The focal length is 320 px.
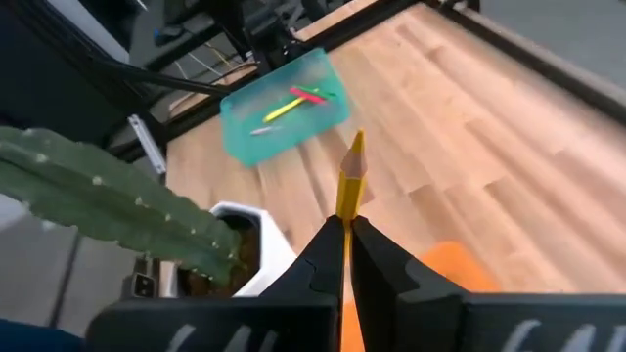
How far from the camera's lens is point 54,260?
7.732 ft

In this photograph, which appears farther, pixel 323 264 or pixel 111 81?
pixel 111 81

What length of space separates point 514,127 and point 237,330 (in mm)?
535

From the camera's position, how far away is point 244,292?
31.8cm

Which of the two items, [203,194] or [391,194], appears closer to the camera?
[391,194]

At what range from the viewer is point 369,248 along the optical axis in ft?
0.262

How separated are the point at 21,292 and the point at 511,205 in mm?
3150

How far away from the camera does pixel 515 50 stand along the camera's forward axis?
1.785 ft

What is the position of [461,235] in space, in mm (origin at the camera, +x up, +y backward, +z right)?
(-76, -408, 182)

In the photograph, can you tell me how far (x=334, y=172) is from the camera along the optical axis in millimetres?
554

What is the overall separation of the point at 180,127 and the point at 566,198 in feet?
2.679

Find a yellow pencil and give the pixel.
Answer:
(350,183)

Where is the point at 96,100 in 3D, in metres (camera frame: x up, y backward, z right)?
(0.669, -2.768, -1.973)

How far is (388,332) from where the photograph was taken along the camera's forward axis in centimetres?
6.5

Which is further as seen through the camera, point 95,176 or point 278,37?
point 278,37

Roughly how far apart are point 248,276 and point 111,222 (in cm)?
15.3

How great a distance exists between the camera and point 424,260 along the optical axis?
0.350 metres

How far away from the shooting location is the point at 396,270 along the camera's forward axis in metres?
0.069
